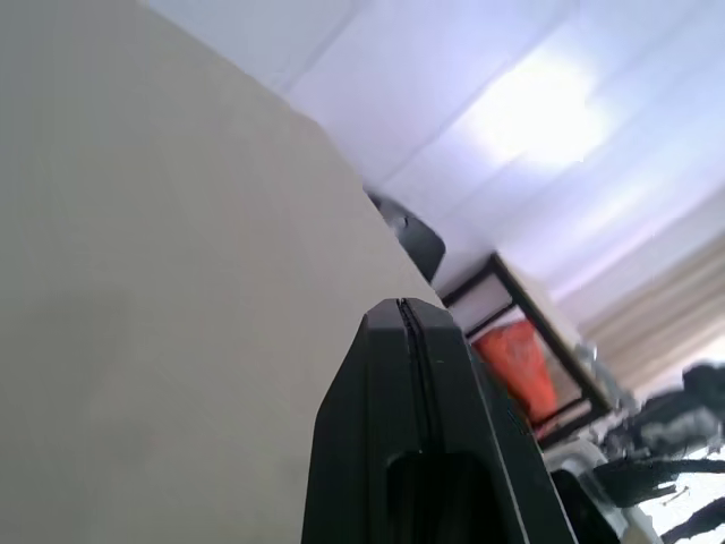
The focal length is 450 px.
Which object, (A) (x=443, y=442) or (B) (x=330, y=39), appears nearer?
(A) (x=443, y=442)

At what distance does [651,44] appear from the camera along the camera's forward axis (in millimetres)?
944

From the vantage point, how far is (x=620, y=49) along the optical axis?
924 mm

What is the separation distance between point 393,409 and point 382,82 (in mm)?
812

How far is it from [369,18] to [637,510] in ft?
2.340

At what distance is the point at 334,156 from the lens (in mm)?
751

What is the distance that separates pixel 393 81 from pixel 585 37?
0.409 meters

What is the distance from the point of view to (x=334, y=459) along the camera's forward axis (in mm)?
62

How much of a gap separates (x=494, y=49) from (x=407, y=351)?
35.53 inches

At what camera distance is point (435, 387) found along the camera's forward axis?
2.62 inches

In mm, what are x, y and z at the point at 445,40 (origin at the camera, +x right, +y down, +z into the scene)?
(146, -414, 781)

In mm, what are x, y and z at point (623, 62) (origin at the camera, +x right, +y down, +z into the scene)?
(568, -461, 958)

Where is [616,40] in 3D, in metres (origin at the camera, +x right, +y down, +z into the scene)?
(0.520, -0.480, 0.901)

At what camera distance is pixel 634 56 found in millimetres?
953

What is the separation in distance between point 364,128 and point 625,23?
1.857ft

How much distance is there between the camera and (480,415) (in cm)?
6.4

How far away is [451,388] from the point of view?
67 millimetres

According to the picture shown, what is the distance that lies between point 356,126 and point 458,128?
9.53 inches

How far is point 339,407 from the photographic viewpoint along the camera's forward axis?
0.070 meters
